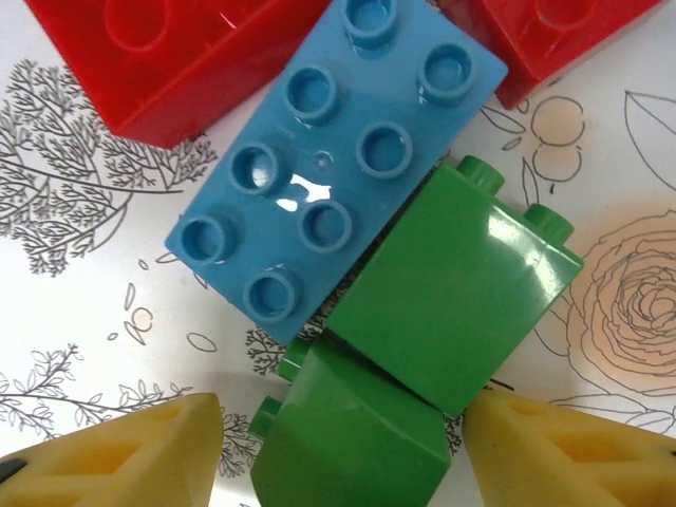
Q: Would you say the blue brick at (x=338, y=158) lies more than 14cm from where the camera is? Return a boolean.
A: False
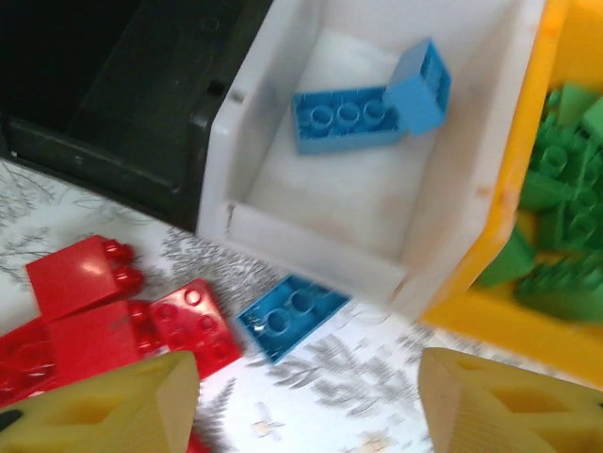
Q: Would you say the blue lego at (x=292, y=316) lies more than 10cm from where the camera is? Return a boolean.
A: True
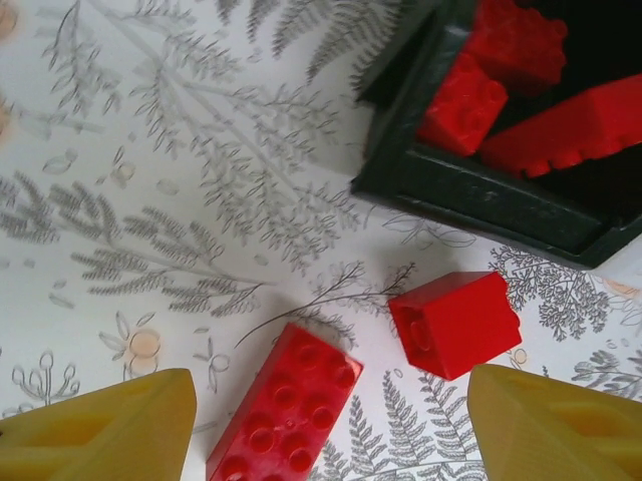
Q: Would you say the long red brick at (x=285, y=411) lies more than 7cm from where the camera is? Return a boolean.
A: True
